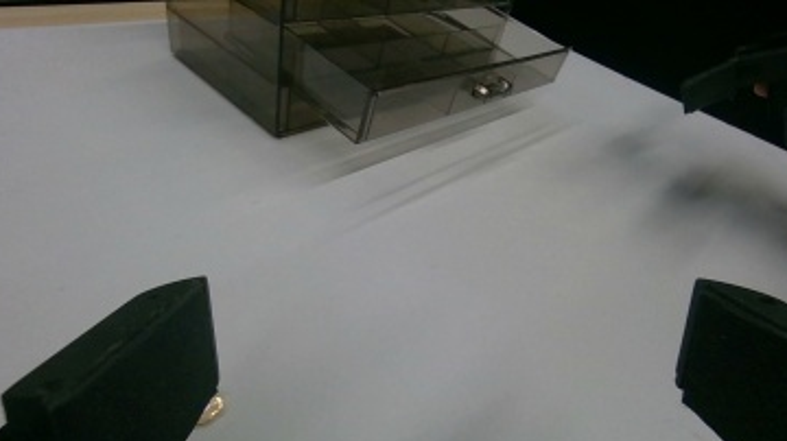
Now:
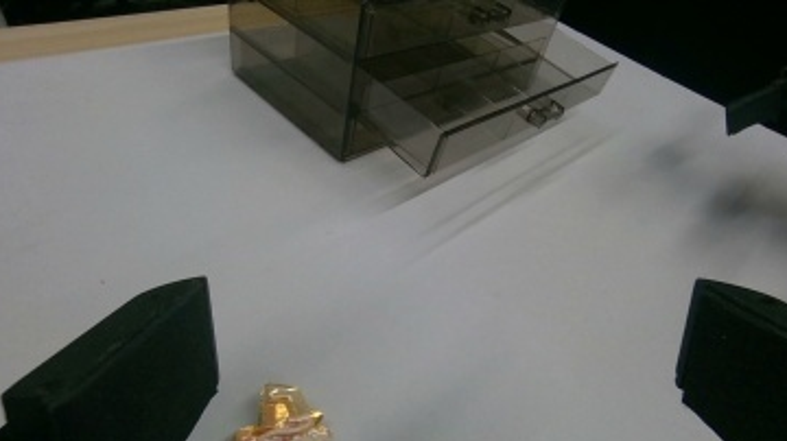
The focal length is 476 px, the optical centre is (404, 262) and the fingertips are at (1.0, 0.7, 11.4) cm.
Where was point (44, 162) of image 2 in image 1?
out of view
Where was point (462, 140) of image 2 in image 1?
[398, 107]
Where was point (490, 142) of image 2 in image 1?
[433, 117]
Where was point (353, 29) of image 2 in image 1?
out of view
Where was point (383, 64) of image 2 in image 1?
[317, 33]
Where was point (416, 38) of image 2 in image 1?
[350, 7]
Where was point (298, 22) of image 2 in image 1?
out of view
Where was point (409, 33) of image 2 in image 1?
[342, 2]
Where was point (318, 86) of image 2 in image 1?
[252, 58]
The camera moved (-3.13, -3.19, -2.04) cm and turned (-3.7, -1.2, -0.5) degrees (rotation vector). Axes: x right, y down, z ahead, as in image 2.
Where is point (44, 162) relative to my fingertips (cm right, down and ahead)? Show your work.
Match in image 1: out of view, so can't triangulate
Depth ≈ 26.5 cm
Right of the camera ≈ -20.3 cm
Down from the camera ≈ -5.6 cm
From the fingertips = (right, down, depth) - fingertips = (-20.3, -5.6, 26.5) - (1.0, 0.7, 11.4) = (-21.3, -6.3, 15.1) cm
Between the fingers? no
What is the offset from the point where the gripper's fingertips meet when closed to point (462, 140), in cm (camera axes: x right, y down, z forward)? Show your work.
Match in image 1: (398, 107)
Lens distortion: small
Corrected for the turn = (398, 107) rotated by (3.7, 1.2, 0.5) degrees = (409, 72)
Disparity in y = 72 - 140 = -68 px
Pixels from centre = 72 - 262 = -190 px
Depth = (focal length × move down - pixels from centre × move ahead) / disparity = (476 × (-3.19) - (-190) × (-2.04)) / (-68) = (-1518.44 - 387.6) / (-68) = -1906.04 / (-68) = 28.0 cm
Right of the camera = (x - centre x) × depth / focal length = (462 - 404) × 28.0 / 476 = 3.4 cm
Down from the camera = (y - centre y) × depth / focal length = (140 - 262) × 28.0 / 476 = -7.2 cm
From the fingertips = (right, down, depth) - fingertips = (3.4, -7.2, 28.0) - (1.0, 0.7, 11.4) = (2.4, -7.9, 16.6) cm
Between the fingers? no
